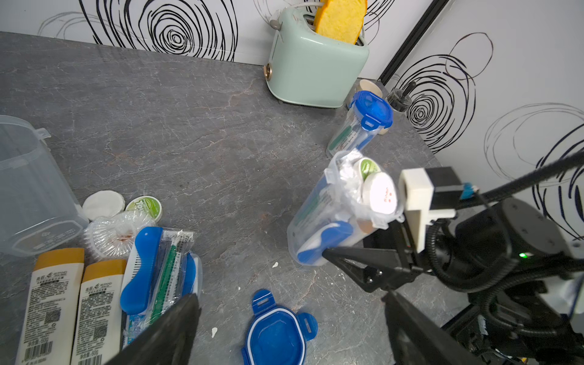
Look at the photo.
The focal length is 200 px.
nearer jaws the container located at x=53, y=213 vs the blue lid located at x=374, y=110: container
